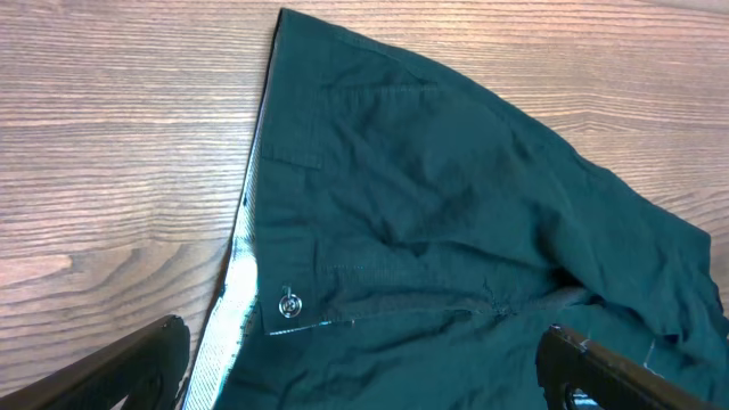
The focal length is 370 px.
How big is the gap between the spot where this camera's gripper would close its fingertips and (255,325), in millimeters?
190

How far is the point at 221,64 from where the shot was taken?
0.29 m

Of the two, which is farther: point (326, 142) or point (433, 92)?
point (433, 92)

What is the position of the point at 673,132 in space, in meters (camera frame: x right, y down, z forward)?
(0.385, -0.092, 0.457)

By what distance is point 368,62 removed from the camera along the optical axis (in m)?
0.31

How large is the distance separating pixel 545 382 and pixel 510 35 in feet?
1.30

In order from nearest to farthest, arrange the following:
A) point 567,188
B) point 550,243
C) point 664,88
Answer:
1. point 550,243
2. point 567,188
3. point 664,88

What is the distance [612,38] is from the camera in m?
0.45

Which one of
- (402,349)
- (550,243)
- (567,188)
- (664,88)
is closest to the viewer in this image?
(402,349)

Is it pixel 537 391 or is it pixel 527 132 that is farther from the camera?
pixel 527 132

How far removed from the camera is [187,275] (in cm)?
26.0

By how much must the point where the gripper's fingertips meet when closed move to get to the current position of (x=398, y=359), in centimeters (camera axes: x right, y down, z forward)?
(2.6, 8.3, 18.5)

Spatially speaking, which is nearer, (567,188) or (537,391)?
(537,391)

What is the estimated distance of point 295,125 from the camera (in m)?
0.28

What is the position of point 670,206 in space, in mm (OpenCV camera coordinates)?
(361, 1, 433)

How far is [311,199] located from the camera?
0.27m

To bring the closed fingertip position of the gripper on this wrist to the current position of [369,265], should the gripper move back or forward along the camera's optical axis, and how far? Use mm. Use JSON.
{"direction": "forward", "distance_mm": 182}

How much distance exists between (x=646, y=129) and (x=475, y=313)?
0.34m

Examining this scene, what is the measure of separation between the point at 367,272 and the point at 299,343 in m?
0.07

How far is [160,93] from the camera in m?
0.27

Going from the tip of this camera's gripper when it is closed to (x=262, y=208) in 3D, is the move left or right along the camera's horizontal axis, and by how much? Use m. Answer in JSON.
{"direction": "left", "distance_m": 0.070}

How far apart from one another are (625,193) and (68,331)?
50.5 cm

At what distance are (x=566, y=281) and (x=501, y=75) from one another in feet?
0.70

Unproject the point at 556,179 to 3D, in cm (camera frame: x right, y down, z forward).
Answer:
(17.9, -2.5, 34.5)

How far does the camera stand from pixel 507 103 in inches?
14.37

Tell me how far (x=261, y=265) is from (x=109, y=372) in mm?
179

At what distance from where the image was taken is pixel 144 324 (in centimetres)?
24.7
